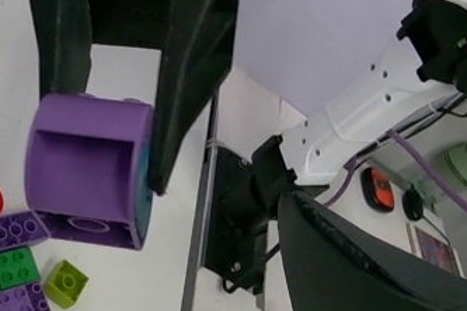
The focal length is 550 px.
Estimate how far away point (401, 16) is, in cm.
80.2
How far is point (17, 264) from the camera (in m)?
0.498
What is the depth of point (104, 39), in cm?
24.1
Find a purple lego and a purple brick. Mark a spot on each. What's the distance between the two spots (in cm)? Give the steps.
Purple lego: pixel (18, 229), depth ≈ 51.5 cm
Purple brick: pixel (37, 297), depth ≈ 49.3 cm
Difference in the image plane ≈ 6.2 cm
Depth difference = 51.5 − 49.3 = 2.2 cm
Straight-line distance = √(difference in the image plane² + depth difference²) = √(6.2² + 2.2²) = 6.6 cm
